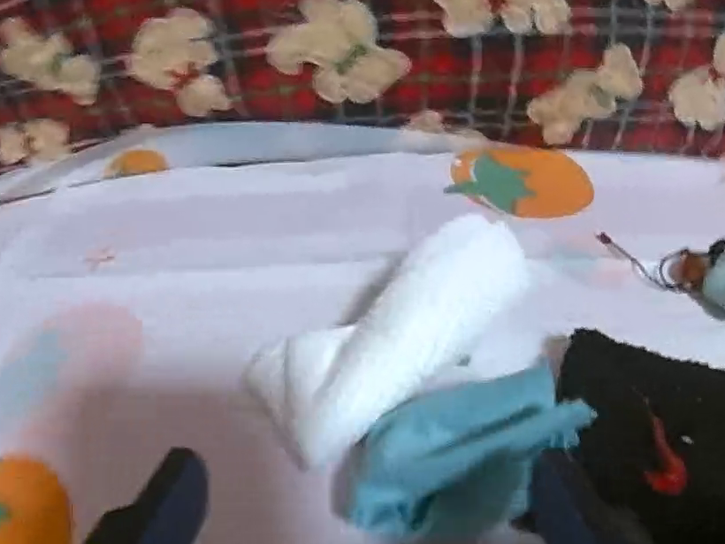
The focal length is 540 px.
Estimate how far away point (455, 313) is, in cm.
18.1
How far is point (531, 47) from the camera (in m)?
0.28
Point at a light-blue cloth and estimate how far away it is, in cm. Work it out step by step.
Position in the image: (444, 463)
Edge pixels: (352, 491), (577, 434)
Span in pixels = √((577 − 352)² + (491 − 434)²) = 232 px
Real span ≈ 6.5 cm
Distance from the camera = focal length × real span ÷ span in pixels = 540 × 6.5 ÷ 232 = 15.1 cm
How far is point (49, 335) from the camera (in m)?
0.23
